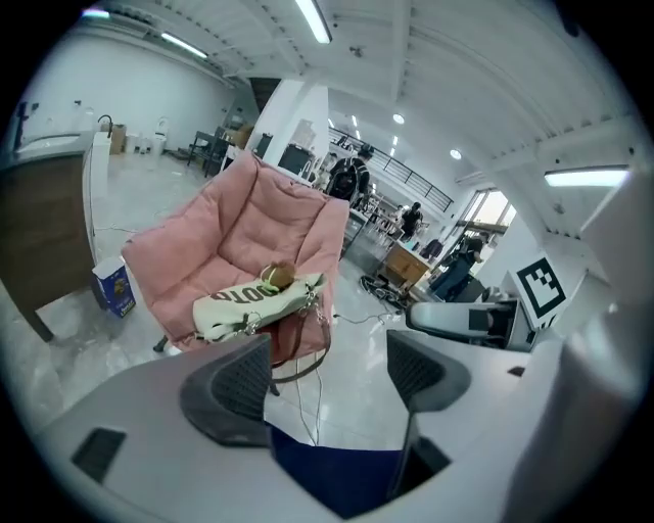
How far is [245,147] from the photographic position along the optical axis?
2.56 m

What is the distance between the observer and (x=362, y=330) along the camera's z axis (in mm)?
1326

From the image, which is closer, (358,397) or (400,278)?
(358,397)

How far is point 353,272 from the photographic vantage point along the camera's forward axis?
2.30 meters

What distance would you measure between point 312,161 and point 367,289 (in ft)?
8.20

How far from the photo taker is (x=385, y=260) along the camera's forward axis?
2.36 meters

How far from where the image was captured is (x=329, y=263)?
60.1 centimetres

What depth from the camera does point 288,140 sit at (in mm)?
2404

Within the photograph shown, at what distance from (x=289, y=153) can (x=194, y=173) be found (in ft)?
6.69

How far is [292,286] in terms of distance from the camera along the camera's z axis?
429 millimetres

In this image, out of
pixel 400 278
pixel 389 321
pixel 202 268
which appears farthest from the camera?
pixel 400 278

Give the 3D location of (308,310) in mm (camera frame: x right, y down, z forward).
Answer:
(-49, 134, 400)

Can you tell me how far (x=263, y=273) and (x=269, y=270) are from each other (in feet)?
0.08

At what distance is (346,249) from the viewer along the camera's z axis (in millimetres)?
2606

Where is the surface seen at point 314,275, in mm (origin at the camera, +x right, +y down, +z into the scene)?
(-36, 44, 448)

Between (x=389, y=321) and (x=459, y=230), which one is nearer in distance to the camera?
(x=389, y=321)

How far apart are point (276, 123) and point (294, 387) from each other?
13.343ft
